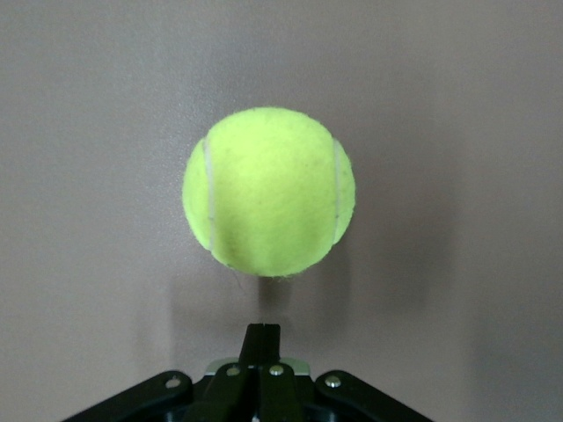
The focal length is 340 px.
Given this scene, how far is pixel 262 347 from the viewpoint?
13.7 cm

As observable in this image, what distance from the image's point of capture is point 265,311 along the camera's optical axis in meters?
0.168

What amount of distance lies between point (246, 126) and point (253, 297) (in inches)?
3.42

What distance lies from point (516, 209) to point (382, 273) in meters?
0.075

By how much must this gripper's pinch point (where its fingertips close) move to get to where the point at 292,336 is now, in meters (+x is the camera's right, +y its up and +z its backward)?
(0.014, 0.002, -0.005)

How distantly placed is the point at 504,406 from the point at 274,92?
0.199 m

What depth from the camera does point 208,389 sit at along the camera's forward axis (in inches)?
4.18

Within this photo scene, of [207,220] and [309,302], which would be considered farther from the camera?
[309,302]

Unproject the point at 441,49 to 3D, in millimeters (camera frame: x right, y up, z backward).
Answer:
(74, 78, -160)

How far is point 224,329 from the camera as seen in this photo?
0.549 ft

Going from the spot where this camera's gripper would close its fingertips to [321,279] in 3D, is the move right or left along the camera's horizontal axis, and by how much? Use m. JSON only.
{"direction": "right", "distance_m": 0.029}

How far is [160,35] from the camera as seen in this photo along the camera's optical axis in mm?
155

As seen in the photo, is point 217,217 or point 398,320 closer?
point 217,217

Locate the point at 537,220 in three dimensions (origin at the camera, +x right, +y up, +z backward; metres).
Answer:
(0.127, -0.003, -0.169)

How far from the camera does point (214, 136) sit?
0.385 feet

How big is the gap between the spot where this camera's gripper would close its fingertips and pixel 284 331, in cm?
1.2

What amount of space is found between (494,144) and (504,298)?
0.078 metres

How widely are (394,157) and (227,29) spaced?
98 mm

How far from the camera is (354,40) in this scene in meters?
0.158

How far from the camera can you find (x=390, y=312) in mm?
170

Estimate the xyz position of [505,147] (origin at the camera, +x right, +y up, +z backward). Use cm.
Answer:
(10.8, 3.3, -16.6)

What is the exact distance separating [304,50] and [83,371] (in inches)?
7.41

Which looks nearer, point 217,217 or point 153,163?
point 217,217

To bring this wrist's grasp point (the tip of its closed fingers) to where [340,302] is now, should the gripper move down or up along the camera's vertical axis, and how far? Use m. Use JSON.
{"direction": "up", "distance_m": 0.019}

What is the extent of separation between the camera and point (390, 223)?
0.166 metres
